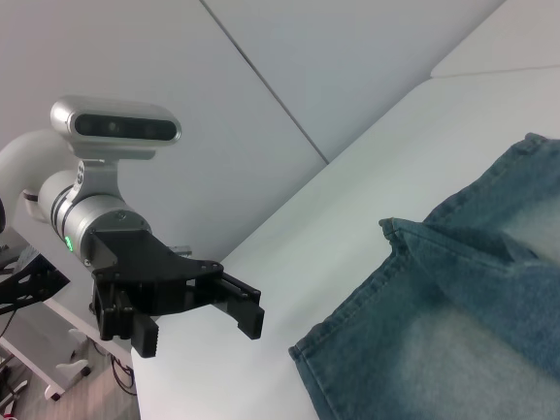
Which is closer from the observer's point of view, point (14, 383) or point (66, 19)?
point (66, 19)

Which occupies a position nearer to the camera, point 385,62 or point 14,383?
point 385,62

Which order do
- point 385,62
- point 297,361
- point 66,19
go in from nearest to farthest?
point 297,361 → point 66,19 → point 385,62

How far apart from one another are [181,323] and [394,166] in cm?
34.6

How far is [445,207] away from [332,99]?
386 millimetres

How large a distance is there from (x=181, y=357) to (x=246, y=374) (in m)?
0.15

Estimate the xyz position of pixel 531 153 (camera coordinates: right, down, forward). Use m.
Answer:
(0.223, -0.050, 0.525)

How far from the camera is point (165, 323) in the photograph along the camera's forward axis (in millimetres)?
819

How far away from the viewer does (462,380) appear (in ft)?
1.26

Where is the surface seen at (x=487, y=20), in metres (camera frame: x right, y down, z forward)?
(0.322, -0.294, 0.921)

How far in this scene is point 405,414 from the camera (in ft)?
1.29

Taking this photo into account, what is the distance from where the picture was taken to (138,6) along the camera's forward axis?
77.2 cm

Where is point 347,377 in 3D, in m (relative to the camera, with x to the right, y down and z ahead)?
(0.053, 0.131, 0.459)

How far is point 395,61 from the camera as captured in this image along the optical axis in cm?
90.1

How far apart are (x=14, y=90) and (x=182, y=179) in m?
0.24

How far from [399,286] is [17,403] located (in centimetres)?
311.0

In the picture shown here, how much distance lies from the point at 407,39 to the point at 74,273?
0.61 meters

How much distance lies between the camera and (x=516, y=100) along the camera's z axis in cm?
64.1

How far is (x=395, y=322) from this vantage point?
1.554 feet

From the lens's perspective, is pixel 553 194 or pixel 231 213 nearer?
pixel 553 194

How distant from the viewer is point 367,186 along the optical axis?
72.6cm

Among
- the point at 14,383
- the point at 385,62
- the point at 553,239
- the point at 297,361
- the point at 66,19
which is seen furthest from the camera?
the point at 14,383

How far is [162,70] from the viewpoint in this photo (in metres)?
0.80
